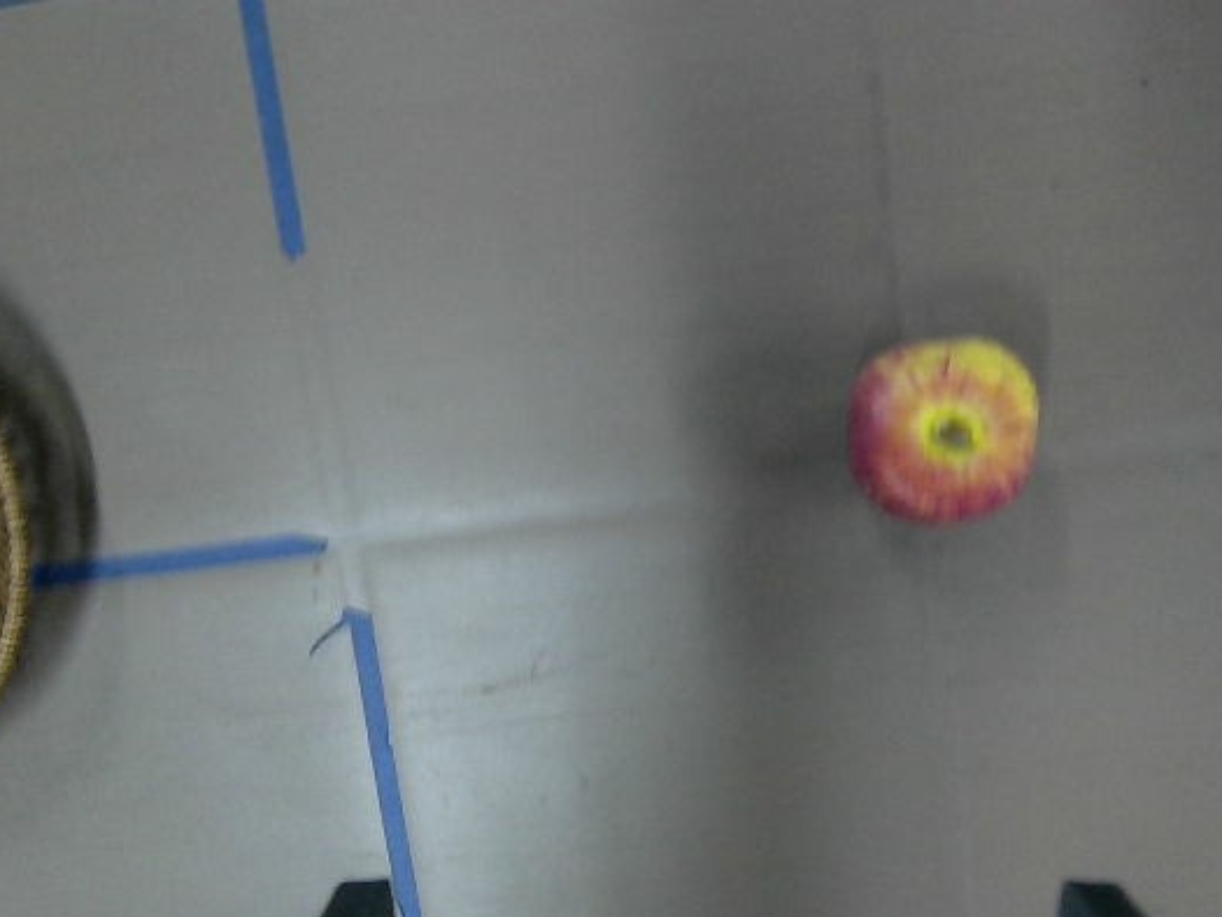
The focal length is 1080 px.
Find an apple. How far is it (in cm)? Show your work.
Pixel: (941, 429)
Edges: (848, 430), (1036, 430)
Span in the image = 1036 − 848 = 188 px
Actual span ≈ 6.2 cm
Depth = focal length × actual span / span in the image = 1080 × 6.2 / 188 = 35.6 cm
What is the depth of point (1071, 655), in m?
0.439
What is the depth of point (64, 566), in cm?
46.2
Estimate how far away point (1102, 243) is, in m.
0.413
